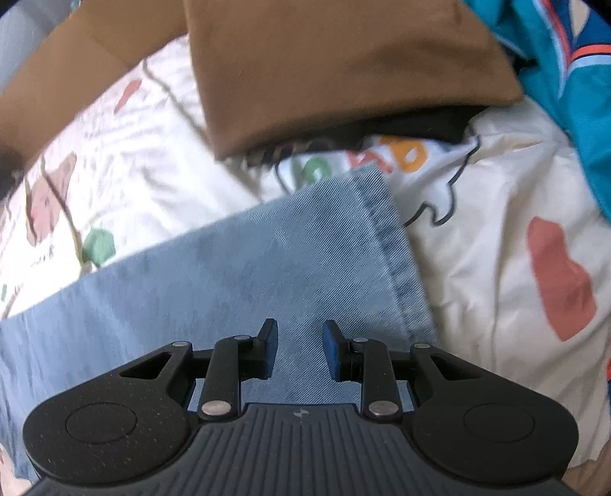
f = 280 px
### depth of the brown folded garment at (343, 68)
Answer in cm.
16.6 cm

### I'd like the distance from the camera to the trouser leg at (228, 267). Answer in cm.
19.3 cm

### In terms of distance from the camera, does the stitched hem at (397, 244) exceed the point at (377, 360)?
Yes

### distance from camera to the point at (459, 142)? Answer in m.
0.179 m

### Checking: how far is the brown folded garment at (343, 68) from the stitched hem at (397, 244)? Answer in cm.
12.9 cm

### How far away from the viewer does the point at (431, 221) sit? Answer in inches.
6.9 in

